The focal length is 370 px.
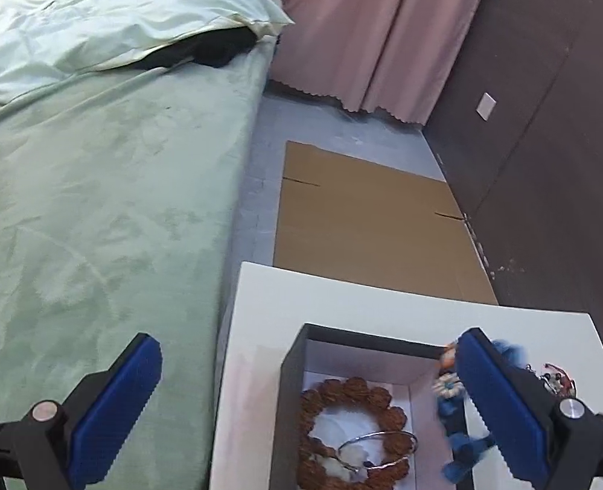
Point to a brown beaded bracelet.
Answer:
[364, 402]

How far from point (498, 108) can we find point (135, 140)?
1.249m

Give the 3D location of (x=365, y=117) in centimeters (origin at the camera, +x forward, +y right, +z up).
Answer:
(171.6, 31.1, 62.0)

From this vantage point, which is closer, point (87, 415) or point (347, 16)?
point (87, 415)

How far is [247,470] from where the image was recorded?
19.6cm

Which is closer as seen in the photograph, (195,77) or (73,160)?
(73,160)

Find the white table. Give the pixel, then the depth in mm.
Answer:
(261, 308), 285 mm

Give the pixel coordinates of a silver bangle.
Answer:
(379, 447)

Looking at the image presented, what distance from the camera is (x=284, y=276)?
31.3cm

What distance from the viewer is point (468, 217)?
1.275 m

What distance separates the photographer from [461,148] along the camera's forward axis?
1.383 meters

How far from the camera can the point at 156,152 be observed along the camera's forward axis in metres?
0.392

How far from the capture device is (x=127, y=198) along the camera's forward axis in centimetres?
32.7

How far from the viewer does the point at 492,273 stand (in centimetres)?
109.5

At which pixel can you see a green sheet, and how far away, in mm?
(26,236), 259 mm

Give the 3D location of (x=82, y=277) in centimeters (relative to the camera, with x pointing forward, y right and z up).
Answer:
(25.5, -17.2, -2.7)

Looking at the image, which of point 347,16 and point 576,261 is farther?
point 347,16

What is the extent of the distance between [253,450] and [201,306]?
0.392 ft

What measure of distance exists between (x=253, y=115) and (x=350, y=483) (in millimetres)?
509

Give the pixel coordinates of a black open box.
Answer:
[291, 423]

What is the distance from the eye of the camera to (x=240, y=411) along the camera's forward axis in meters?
0.223

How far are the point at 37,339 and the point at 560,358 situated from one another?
0.486 m
